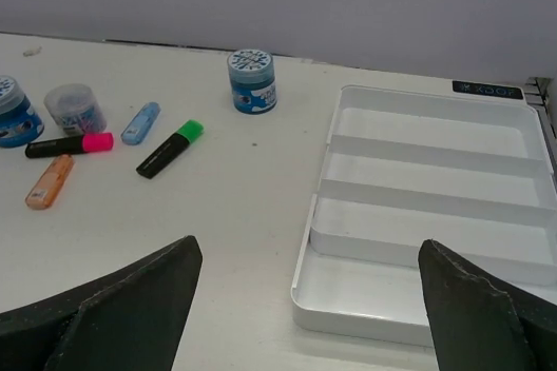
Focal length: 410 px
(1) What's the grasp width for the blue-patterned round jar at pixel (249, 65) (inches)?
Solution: 2.4
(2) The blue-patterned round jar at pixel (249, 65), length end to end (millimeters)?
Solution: 88
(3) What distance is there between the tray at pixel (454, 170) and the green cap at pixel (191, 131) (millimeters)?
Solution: 350
